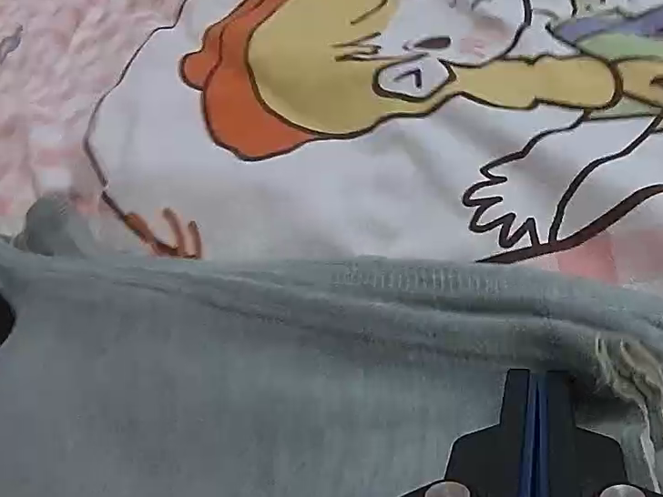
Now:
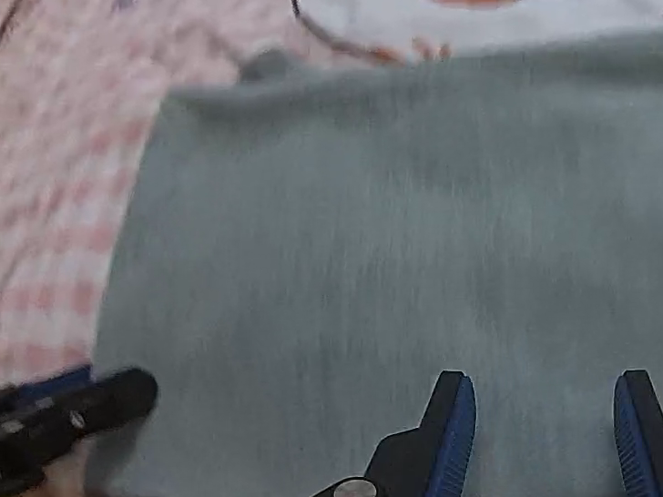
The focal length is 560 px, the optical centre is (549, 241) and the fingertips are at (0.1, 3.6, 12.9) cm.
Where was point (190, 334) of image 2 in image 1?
out of view
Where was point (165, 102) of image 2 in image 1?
out of view
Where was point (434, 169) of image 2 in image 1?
[130, 436]
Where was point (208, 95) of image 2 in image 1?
out of view
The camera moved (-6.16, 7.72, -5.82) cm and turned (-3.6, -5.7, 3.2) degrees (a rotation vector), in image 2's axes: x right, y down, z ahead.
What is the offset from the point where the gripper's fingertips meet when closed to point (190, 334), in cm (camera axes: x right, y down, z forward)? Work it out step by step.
Same point in image 1: out of view, so can't triangulate
Depth by eye: about 17.0 cm
Right of the camera: about -12.9 cm
Down from the camera: about 3.4 cm
Offset = (right, down, depth) - fingertips = (-12.9, 3.4, 17.0) - (0.1, 3.6, 12.9) = (-13.0, -0.2, 4.1) cm
Would the fingertips close on that exact spot? no
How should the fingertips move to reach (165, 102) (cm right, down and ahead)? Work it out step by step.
Same point in image 1: out of view, so can't triangulate
Depth by eye: about 22.8 cm
Right of the camera: about -19.4 cm
Down from the camera: about -7.0 cm
Offset = (right, down, depth) - fingertips = (-19.4, -7.0, 22.8) - (0.1, 3.6, 12.9) = (-19.5, -10.6, 9.9) cm
Would the fingertips close on that exact spot? no
